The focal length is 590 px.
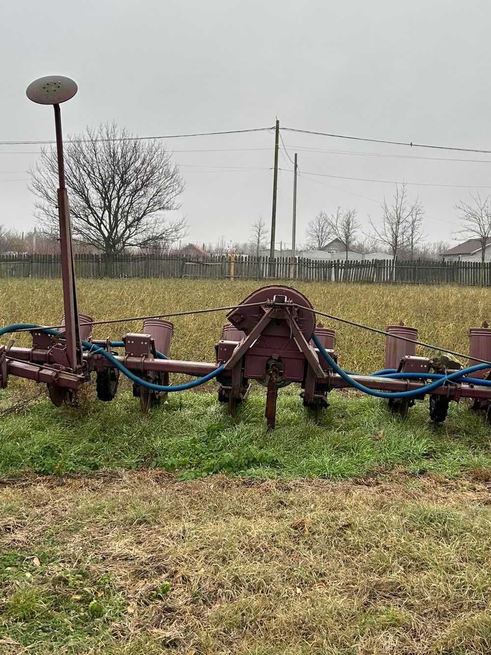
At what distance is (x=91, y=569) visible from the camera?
9.16 feet

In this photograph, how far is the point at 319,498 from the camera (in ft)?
11.7

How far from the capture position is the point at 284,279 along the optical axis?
87.4 feet

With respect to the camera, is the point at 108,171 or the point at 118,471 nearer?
the point at 118,471

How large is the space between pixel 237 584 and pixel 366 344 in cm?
643

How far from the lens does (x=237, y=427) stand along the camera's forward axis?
4797 millimetres

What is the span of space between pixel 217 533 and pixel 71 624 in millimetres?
830

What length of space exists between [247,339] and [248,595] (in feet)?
7.72

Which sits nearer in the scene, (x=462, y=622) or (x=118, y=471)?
(x=462, y=622)

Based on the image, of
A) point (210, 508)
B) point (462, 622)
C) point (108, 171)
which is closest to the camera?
point (462, 622)

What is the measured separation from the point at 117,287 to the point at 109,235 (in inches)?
566

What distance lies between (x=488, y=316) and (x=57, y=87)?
10021 millimetres

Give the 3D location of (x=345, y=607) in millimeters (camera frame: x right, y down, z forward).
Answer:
(405, 1113, 2434)

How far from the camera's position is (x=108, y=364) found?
4959mm

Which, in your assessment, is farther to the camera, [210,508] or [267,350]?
[267,350]

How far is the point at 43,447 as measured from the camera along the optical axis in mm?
4460

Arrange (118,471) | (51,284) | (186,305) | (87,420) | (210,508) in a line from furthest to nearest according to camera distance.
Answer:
(51,284) → (186,305) → (87,420) → (118,471) → (210,508)

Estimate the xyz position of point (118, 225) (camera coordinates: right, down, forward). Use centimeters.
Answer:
(-715, -583, 3352)

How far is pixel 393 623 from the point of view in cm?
234

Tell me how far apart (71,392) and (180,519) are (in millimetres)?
2361

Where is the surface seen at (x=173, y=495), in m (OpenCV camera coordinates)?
(-0.42, 0.99, 3.64)

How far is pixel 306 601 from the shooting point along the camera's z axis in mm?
2487

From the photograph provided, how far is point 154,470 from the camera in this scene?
4.16 metres
